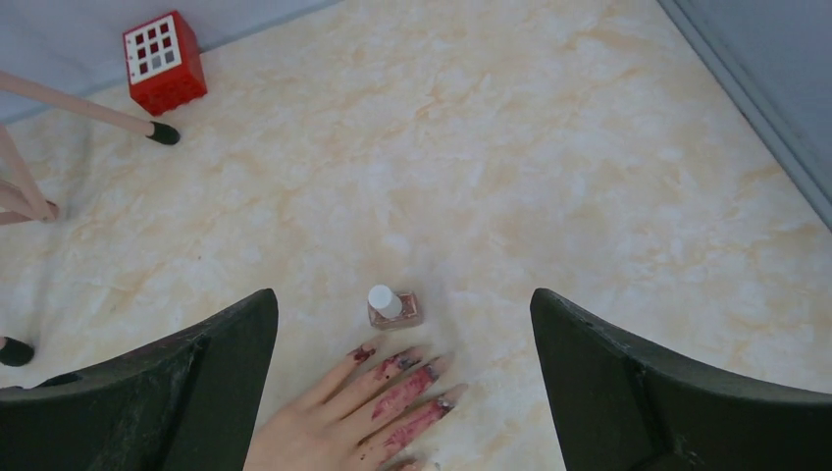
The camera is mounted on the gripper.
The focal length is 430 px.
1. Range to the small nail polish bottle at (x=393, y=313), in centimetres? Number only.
28.2
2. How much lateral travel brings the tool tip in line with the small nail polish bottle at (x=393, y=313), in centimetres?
left: 1.1
